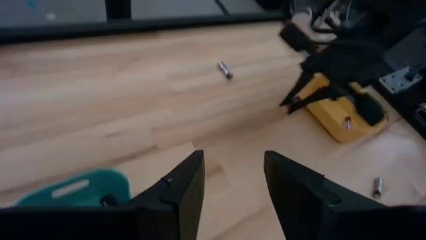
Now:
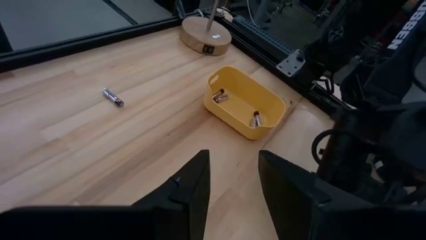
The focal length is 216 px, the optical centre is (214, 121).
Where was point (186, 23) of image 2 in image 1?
[296, 18]
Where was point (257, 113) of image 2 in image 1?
[349, 118]
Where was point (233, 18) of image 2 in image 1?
[341, 22]
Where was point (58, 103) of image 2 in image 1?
[183, 64]
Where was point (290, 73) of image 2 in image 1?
[394, 89]
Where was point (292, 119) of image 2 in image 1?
[385, 135]
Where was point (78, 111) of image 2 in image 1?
[197, 74]
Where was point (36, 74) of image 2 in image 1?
[171, 38]
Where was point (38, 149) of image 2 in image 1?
[167, 95]
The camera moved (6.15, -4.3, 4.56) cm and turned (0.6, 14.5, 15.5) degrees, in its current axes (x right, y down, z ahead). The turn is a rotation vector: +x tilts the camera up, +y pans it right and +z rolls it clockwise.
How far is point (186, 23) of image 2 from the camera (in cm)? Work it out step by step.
Match in image 1: (296, 18)
Lens distortion: small
With the camera's turn undone = (296, 18) rotated by (-0.6, -14.5, -15.5) degrees = (210, 15)
Parallax in x = 210 - 186 = 24 px
Pixels from centre = 210 - 214 = -4 px
Depth = (focal length · move right - pixels from centre · move ahead) / parallax = (216 · 6.15 - (-4) · 4.56) / 24 = (1328.4 - (-18.24)) / 24 = 1346.64 / 24 = 56.1 cm
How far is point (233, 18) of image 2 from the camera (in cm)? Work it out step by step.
Match in image 1: (341, 22)
Lens distortion: small
With the camera's turn undone = (341, 22) rotated by (-0.6, -14.5, -15.5) degrees = (249, 13)
Parallax in x = 249 - 233 = 16 px
Pixels from centre = 249 - 214 = 35 px
Depth = (focal length · move right - pixels from centre · move ahead) / parallax = (216 · 6.15 - 35 · 4.56) / 16 = (1328.4 - 159.6) / 16 = 1168.8 / 16 = 73.0 cm
